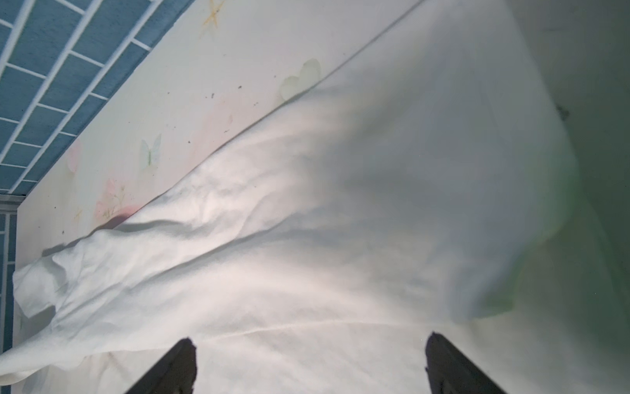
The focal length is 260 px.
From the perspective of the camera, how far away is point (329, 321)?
154mm

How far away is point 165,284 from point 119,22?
28.9 centimetres

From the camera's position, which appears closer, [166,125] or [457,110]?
[457,110]

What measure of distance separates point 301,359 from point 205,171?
5.87 inches

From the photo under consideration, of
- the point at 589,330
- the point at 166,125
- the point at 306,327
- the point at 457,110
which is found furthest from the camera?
the point at 166,125

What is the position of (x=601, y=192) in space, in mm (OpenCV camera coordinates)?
(109, -2, 104)

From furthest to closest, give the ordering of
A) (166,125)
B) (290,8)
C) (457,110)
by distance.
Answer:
(166,125) > (290,8) > (457,110)

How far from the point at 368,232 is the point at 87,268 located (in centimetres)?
33.2

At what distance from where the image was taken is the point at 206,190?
216 millimetres

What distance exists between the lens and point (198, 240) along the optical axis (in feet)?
0.706

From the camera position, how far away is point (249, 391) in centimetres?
17.8

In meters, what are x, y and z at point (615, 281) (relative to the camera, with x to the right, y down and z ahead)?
(0.110, 0.029, 0.099)

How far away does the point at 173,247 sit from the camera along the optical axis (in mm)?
228

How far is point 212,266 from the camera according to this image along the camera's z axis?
7.78 inches

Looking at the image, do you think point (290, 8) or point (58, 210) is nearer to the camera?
point (290, 8)

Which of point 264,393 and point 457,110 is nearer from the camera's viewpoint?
point 457,110

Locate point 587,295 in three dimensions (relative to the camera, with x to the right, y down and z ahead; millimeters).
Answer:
(104, 35, 103)

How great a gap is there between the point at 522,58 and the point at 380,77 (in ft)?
0.208

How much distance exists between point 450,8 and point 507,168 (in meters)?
0.082

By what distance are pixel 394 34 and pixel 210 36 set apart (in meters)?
0.178

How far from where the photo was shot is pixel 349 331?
0.484 feet

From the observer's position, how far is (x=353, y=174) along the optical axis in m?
0.155

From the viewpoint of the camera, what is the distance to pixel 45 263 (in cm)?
35.0
